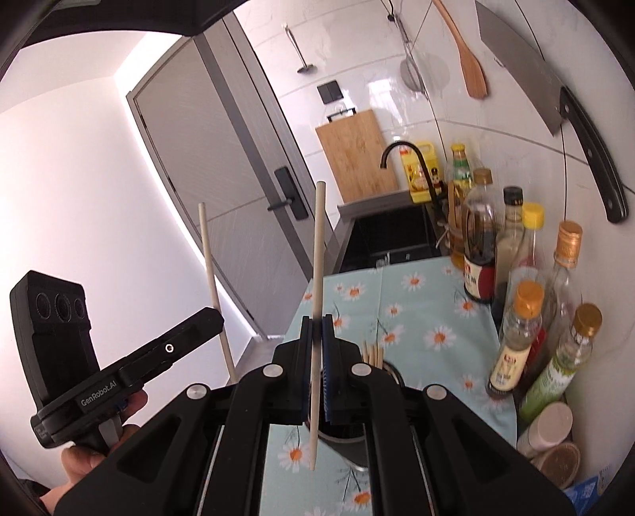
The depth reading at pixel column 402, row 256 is 94.2 cm.
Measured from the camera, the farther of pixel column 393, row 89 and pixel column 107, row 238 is pixel column 107, row 238.
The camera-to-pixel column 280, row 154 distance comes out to 105.4 cm.
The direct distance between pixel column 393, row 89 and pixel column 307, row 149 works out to 46.1 cm.
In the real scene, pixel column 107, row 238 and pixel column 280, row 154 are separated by 108.3 cm, point to point.
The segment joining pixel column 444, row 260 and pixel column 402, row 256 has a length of 40.3 cm.
